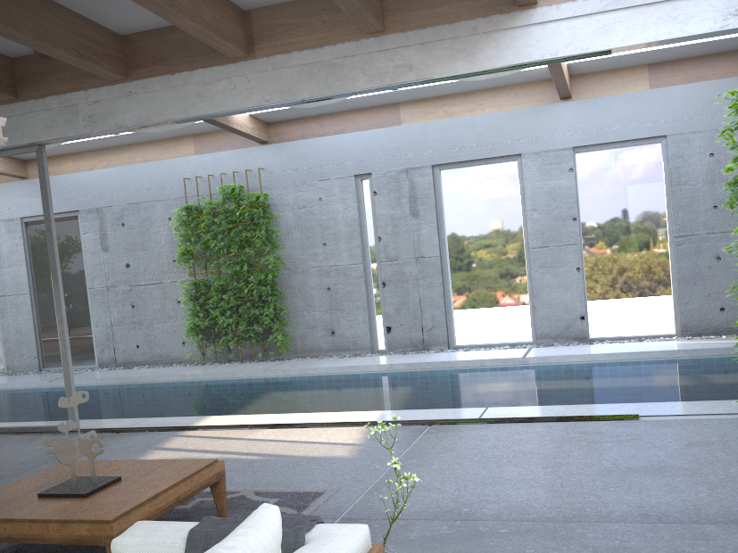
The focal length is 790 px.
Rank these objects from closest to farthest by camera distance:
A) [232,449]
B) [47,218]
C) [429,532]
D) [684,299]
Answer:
[429,532], [232,449], [47,218], [684,299]

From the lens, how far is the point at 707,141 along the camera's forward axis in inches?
374

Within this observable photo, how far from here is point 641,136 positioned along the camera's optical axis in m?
9.72

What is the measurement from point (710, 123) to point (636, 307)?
237 centimetres

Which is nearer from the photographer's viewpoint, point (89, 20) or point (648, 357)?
point (89, 20)

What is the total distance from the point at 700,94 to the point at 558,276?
2.73m

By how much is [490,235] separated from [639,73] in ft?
8.83

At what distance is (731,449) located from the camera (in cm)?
489

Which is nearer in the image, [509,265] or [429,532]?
[429,532]

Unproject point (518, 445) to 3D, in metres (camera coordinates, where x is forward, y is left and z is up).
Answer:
(5.48, -1.05, -1.18)

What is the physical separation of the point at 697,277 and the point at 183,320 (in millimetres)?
7182

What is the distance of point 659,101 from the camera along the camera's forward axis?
9625 millimetres

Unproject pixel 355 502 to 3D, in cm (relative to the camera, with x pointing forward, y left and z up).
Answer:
(462, 8, -133)

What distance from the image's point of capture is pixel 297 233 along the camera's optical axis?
11211 millimetres

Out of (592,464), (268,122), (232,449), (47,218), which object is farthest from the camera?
(268,122)

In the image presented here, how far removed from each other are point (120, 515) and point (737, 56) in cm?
881

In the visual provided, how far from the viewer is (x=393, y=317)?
10.8 metres

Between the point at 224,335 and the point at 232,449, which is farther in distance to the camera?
the point at 224,335

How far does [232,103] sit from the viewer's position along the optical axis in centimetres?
669

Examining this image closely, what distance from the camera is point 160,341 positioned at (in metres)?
12.0

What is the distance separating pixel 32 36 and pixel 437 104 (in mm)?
5805

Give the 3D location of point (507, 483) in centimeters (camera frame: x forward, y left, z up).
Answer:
(465, -82, -123)

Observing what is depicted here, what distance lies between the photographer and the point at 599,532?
12.4ft
